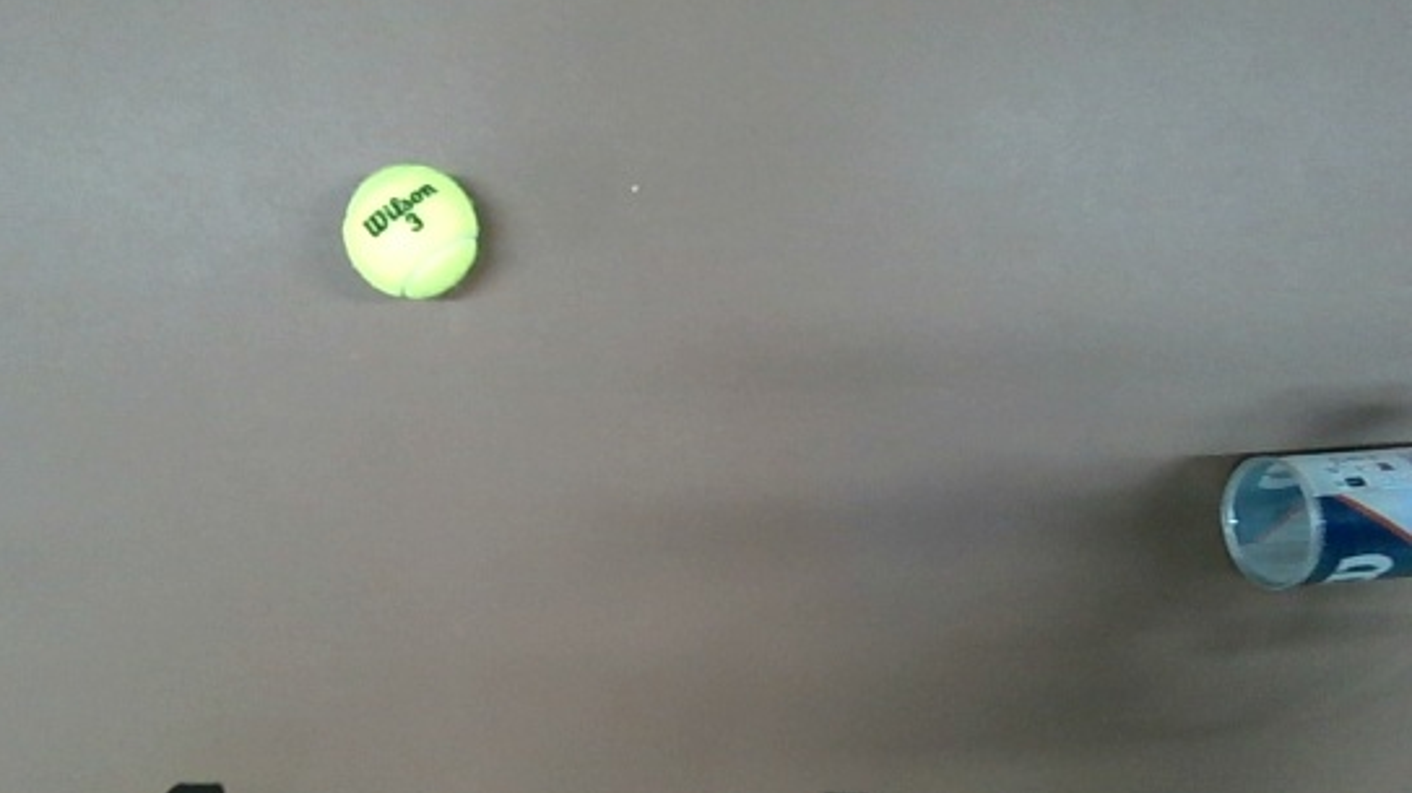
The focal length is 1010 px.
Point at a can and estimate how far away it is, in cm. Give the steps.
Location: (1304, 516)
Endpoints: (1314, 453), (1321, 580)
Apparent size = √((1321 - 1314)² + (580 - 453)²) = 127 px
Actual size ≈ 7.0 cm
Distance = focal length · actual size / apparent size = 1010 · 7.0 / 127 = 55.7 cm
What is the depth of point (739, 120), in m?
0.553
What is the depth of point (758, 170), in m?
0.559
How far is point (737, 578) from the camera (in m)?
0.609
